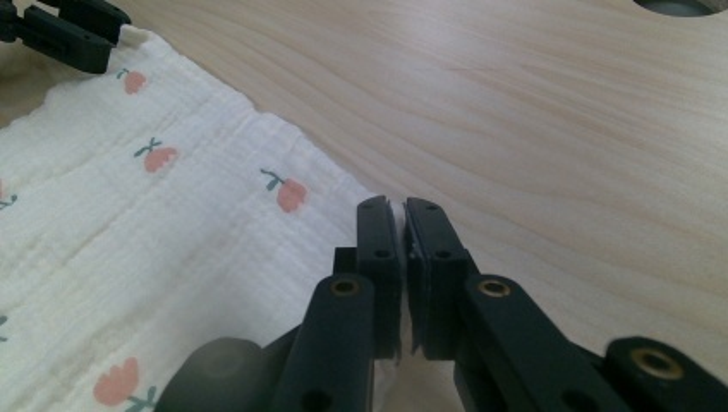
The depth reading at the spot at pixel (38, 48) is 21.4 cm.
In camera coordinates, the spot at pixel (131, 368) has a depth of 13.5 cm.
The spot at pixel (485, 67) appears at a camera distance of 18.6 cm.
